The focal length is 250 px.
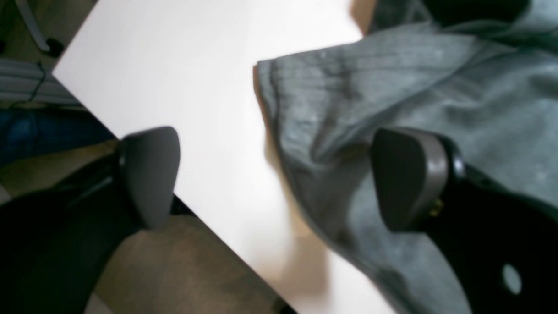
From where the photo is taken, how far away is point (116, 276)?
40.85 inches

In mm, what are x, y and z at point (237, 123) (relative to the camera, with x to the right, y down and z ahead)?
(-26, -21, 158)

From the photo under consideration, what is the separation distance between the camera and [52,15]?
976 mm

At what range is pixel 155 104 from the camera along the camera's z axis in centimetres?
16.6

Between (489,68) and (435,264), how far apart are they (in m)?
0.115

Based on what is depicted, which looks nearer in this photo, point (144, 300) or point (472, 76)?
point (472, 76)

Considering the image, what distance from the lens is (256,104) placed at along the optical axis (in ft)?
0.509

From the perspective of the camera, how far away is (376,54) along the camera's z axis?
13.6 centimetres

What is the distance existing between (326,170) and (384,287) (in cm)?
8.0

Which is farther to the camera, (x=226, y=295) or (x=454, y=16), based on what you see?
(x=226, y=295)

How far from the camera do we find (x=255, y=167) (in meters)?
0.159

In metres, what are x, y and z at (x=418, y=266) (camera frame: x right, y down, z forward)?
(0.082, 0.065, 0.147)

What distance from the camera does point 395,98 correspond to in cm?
14.0

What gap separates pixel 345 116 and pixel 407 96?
0.037 m

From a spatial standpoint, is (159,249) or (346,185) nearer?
(346,185)

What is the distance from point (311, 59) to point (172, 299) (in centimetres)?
116.1

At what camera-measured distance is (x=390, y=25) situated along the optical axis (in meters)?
0.140

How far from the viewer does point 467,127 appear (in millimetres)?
138

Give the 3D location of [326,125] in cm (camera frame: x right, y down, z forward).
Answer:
(2.8, -1.8, 14.6)

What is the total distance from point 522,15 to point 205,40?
171mm

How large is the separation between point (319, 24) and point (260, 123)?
0.219ft
